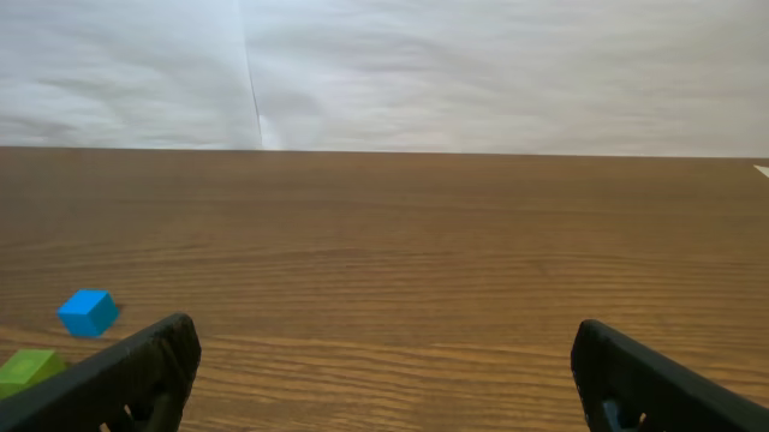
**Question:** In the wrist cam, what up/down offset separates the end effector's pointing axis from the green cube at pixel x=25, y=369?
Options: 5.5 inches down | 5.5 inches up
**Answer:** 5.5 inches down

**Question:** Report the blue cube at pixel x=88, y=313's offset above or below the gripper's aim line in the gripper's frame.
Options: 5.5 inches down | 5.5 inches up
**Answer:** 5.5 inches down

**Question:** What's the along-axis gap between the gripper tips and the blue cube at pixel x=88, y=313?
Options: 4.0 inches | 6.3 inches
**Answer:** 6.3 inches

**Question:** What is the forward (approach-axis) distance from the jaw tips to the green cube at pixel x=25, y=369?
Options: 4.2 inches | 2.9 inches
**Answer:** 4.2 inches

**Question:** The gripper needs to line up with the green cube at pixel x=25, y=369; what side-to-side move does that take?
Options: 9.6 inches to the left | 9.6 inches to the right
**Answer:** 9.6 inches to the left

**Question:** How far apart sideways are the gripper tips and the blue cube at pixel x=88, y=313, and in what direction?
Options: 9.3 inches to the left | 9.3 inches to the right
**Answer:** 9.3 inches to the left

